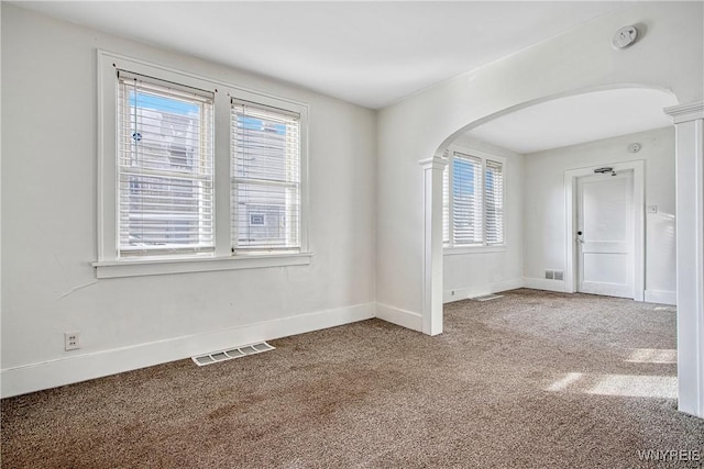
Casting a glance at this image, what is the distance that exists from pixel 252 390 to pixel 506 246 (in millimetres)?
5325

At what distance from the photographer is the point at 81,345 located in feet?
8.20

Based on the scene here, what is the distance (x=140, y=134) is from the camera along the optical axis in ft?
8.91

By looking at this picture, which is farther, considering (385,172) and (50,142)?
(385,172)

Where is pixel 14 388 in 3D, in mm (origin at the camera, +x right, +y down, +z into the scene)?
(-2260, 1032, 2262)

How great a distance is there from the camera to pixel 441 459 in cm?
163

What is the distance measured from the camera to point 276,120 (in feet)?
11.4

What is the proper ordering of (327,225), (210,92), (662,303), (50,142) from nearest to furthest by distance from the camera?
(50,142) < (210,92) < (327,225) < (662,303)

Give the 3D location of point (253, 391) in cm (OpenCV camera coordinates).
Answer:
(-68, 109, 234)

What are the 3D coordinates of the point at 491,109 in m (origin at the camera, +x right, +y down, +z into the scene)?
(1.24, -1.12, 3.01)

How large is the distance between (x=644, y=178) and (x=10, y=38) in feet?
24.2

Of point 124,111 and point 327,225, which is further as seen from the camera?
point 327,225

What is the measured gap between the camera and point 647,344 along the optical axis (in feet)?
10.7

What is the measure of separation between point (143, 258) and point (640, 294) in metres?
6.66

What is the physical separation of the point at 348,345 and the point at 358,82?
264cm

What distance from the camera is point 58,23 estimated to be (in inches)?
95.7

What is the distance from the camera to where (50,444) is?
69.3 inches

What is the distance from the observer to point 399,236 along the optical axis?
12.9 ft

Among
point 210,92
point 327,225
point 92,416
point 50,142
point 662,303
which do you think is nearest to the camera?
point 92,416

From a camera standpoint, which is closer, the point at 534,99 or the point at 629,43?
the point at 629,43

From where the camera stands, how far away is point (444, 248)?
5.17 m

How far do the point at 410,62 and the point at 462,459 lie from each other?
9.81ft

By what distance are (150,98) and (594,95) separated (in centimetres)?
448
